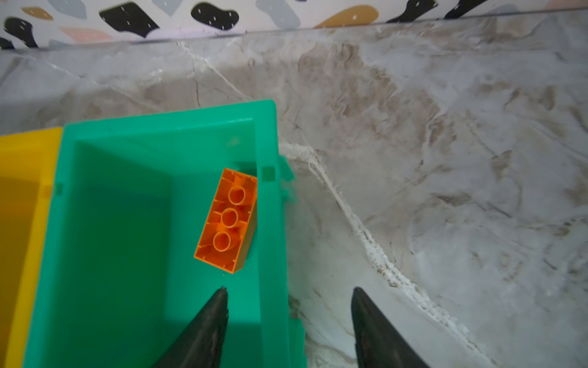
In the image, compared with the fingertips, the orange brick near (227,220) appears higher.
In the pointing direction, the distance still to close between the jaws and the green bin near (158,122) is 4.6 cm.
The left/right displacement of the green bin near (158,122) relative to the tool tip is 7.0 cm to the left.
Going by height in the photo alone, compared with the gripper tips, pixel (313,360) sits lower.
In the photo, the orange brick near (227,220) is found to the left of the gripper.
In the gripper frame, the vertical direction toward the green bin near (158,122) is up.
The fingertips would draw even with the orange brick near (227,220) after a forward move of 5.8 cm.
